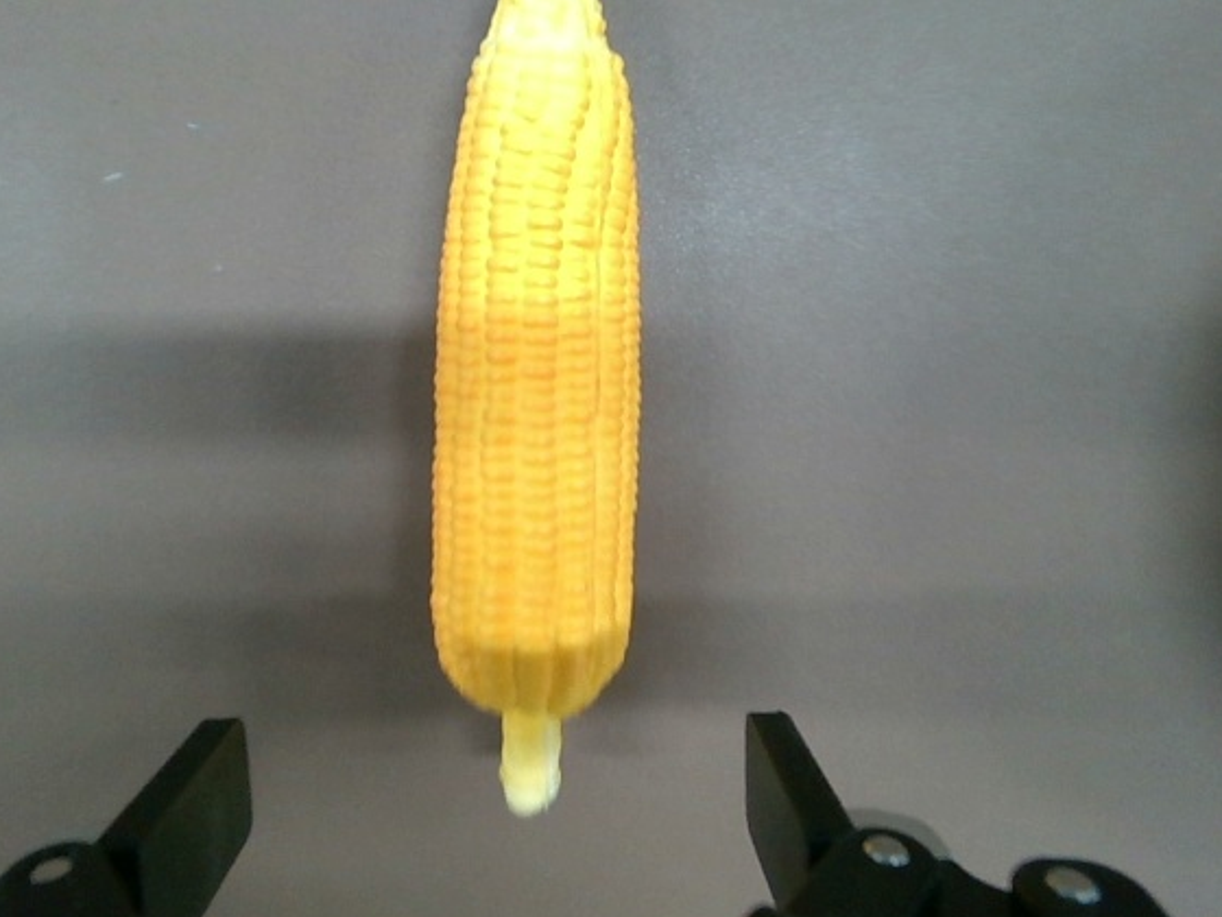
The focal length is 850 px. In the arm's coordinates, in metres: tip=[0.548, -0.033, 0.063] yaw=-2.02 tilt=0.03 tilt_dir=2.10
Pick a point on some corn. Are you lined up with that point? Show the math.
Corn: at (537, 383)
Spot straight below the gripper: (507, 669)
Gap right in the picture: about 0.008 m
Gap up in the picture: about 0.064 m
Picture right, in the arm's axes = (cos(yaw), sin(yaw)) = (cos(-2.02), sin(-2.02)) = (-0.434, -0.901)
Picture up, in the arm's axes = (-sin(yaw), cos(yaw)) = (0.901, -0.434)
Move = gap right * picture right + gap up * picture up = 0.008 * (-0.434, -0.901) + 0.064 * (0.901, -0.434) = (0.054, -0.035) m
New position = tip + move = (0.548, -0.033) + (0.054, -0.035) = (0.602, -0.068) m
Length of the move = sqrt(0.054^2 + (-0.035)^2) = 0.064 m
Lined up (within 0.02 m)? 0.064 >= 0.02, so no
